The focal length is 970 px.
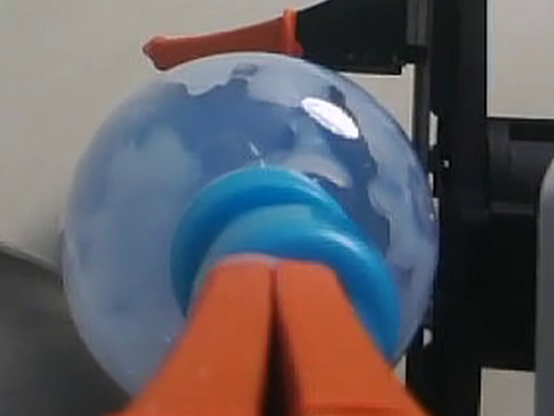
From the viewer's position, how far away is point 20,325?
0.37m

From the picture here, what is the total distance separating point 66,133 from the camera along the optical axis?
39.2 centimetres

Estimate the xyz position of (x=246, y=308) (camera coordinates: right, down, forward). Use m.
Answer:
(-0.003, 0.010, 0.104)

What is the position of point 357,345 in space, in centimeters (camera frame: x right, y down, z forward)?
(0.8, 1.3, 9.8)

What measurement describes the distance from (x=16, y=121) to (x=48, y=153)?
18 millimetres

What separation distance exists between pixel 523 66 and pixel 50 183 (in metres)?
0.22

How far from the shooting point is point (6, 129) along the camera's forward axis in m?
0.39

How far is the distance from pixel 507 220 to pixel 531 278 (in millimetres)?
15

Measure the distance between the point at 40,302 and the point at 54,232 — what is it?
2.8 centimetres

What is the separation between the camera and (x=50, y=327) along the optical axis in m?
0.37

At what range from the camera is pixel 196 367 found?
0.09m

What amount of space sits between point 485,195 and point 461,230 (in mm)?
11

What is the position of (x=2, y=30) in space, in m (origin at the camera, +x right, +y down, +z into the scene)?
(-0.113, -0.073, 0.395)

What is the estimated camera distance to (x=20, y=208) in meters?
0.38

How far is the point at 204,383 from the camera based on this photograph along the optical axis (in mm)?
90

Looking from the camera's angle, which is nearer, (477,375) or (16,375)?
(477,375)

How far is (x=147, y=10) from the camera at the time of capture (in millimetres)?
411

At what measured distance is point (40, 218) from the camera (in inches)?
15.02
